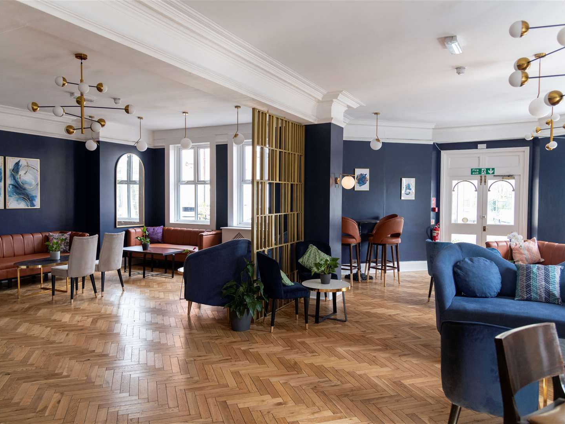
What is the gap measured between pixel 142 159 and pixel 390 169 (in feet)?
18.1

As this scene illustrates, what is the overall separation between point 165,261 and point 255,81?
460 cm

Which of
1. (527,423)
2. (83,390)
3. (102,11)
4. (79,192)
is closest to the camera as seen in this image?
(527,423)

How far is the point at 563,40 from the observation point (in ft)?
7.93

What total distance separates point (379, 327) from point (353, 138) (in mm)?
4346

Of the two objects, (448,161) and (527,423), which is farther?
(448,161)

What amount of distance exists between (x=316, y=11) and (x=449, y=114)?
497cm

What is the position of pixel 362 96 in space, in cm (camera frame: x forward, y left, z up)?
(603, -119, 171)

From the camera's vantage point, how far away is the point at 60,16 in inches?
94.4

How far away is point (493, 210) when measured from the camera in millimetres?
8302

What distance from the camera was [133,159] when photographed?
29.5 feet

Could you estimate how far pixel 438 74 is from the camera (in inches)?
194

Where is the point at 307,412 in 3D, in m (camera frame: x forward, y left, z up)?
(2.88, -0.18, -1.43)

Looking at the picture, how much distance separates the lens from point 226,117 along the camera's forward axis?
768 cm

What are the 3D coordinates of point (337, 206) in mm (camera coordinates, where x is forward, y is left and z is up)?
(6223, -846, 87)

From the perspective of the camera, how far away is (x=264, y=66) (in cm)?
441

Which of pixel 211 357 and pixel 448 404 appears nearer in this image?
pixel 448 404

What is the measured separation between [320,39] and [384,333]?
3208 mm

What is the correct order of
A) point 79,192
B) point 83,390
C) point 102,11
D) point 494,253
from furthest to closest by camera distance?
point 79,192
point 494,253
point 83,390
point 102,11

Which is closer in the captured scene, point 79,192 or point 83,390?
point 83,390

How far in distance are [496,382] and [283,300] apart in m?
3.74

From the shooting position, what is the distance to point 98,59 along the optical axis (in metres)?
4.36

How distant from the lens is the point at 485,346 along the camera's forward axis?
2.27 metres
